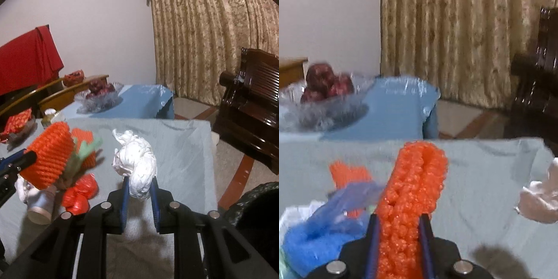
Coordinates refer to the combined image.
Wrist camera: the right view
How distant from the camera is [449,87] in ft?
7.48

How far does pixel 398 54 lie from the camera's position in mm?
2415

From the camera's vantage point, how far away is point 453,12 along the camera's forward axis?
1.97m

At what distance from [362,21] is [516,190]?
2.29 m

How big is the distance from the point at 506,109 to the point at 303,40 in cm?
182.4

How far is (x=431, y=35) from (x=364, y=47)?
2.206 feet

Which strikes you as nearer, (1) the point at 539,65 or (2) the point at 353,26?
(1) the point at 539,65

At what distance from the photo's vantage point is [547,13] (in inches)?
55.36

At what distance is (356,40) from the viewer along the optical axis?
2.16m

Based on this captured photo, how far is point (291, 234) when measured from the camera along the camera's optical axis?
0.605ft

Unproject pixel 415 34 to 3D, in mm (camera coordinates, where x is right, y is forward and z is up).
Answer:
(-17, 2226, 1034)

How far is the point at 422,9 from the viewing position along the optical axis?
2079mm

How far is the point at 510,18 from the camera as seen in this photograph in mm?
1754

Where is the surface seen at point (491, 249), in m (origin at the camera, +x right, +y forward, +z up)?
(0.092, 0.265, -0.132)

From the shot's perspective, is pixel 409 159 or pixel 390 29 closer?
pixel 409 159

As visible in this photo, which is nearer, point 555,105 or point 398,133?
point 398,133

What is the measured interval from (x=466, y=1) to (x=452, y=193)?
2.03 metres
